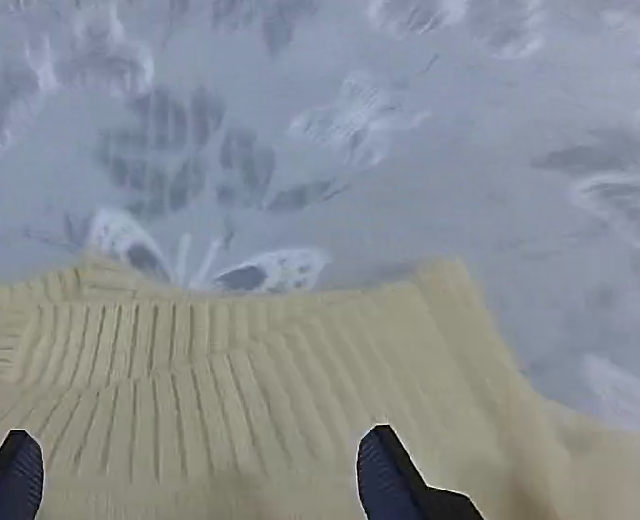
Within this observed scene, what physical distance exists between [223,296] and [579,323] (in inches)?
5.92

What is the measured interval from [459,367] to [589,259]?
104mm

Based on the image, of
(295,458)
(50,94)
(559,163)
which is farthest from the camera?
(50,94)

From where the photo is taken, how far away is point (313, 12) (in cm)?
37.9

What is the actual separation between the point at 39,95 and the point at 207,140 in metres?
0.129

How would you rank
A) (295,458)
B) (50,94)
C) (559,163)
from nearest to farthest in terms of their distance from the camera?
(295,458) → (559,163) → (50,94)

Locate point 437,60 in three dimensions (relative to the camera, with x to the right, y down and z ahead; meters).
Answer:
(0.075, -0.120, 0.343)

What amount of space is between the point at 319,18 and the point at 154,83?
0.392ft

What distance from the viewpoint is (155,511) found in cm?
17.1

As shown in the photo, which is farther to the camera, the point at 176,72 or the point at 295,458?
the point at 176,72

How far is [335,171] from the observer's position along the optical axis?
0.289 metres

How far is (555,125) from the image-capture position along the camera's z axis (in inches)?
12.20

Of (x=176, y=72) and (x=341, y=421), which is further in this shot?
(x=176, y=72)

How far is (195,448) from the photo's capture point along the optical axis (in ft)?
0.612

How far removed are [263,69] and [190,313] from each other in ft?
0.594

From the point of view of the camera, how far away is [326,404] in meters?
0.193

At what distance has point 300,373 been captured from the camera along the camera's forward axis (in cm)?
20.2

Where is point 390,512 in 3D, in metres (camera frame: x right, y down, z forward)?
(0.014, 0.044, 0.098)

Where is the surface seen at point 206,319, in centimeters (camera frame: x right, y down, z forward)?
(-4.3, 2.2, 22.0)

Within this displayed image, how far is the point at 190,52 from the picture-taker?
355mm

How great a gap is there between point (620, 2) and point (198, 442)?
1.489ft

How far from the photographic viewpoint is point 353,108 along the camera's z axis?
31.7cm
